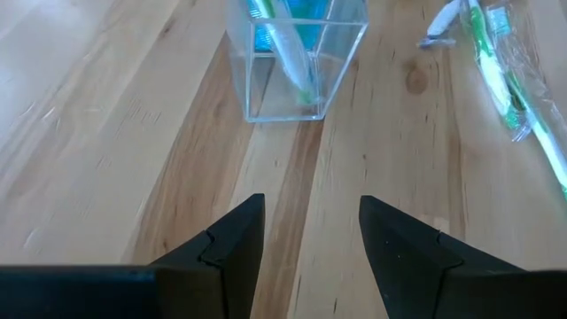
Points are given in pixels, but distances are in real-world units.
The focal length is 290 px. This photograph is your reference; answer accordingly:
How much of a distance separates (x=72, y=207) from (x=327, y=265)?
0.463 ft

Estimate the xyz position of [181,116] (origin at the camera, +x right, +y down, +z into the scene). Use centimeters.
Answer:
(-6.7, -2.9, 18.5)

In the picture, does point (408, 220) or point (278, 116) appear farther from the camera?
point (278, 116)

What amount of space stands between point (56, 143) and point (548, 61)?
38.9 cm

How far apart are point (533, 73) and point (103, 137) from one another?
1.107 ft

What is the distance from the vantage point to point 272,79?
0.681 feet

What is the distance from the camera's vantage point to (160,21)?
0.218 meters

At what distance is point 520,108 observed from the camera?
219 millimetres

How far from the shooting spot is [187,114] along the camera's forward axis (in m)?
0.186

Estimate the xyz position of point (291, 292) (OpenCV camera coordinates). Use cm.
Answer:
(0.3, 6.8, 14.8)

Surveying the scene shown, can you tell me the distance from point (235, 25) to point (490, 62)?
8.15 inches

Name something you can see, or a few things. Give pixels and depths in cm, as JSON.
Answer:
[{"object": "cup", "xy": [298, 54], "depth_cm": 16.3}]

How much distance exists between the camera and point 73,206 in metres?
0.153

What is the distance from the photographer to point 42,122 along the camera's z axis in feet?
0.561

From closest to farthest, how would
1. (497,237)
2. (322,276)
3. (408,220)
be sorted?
(408,220) → (322,276) → (497,237)

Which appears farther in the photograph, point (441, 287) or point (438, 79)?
point (438, 79)

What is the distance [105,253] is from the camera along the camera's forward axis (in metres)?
0.145

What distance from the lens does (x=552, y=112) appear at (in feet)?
0.747
